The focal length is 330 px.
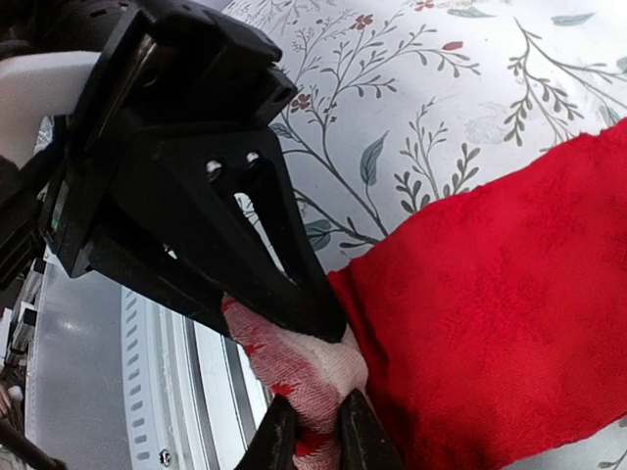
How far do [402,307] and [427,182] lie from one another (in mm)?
54

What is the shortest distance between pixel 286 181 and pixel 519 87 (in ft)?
0.348

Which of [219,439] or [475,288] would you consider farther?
[219,439]

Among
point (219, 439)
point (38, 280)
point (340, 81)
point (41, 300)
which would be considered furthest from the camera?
point (38, 280)

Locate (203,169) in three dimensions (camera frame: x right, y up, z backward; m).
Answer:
(-0.027, 0.015, -0.077)

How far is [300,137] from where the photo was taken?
180mm

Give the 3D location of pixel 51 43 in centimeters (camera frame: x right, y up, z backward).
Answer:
(-9.1, 6.5, -7.7)

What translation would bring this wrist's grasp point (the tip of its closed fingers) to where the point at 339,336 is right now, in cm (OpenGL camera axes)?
(0.6, 2.1, -0.4)

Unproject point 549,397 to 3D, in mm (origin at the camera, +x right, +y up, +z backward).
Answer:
(58, -41, -62)

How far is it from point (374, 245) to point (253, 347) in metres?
0.056

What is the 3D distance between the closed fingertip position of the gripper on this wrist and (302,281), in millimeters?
40

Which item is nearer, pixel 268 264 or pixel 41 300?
pixel 268 264

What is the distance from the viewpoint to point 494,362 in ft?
0.241

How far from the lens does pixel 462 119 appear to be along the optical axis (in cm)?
12.6

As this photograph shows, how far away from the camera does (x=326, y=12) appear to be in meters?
0.232

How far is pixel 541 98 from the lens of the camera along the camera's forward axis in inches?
4.21

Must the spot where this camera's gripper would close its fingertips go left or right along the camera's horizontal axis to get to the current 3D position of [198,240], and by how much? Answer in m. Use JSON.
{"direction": "left", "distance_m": 0.030}

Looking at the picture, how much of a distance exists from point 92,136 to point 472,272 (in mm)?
112

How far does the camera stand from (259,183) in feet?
0.384

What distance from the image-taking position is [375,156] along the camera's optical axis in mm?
145

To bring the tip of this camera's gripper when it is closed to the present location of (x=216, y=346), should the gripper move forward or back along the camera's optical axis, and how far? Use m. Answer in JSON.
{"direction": "forward", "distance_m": 0.062}

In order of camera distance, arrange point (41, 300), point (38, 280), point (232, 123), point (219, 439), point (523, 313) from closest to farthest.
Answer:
point (523, 313), point (232, 123), point (219, 439), point (41, 300), point (38, 280)

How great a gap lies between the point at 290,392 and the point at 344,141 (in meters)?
0.119

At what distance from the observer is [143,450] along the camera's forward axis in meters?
0.154

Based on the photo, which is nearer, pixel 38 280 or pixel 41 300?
pixel 41 300

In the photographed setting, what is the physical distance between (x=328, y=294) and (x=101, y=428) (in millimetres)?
227

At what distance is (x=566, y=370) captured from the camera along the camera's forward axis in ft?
0.204
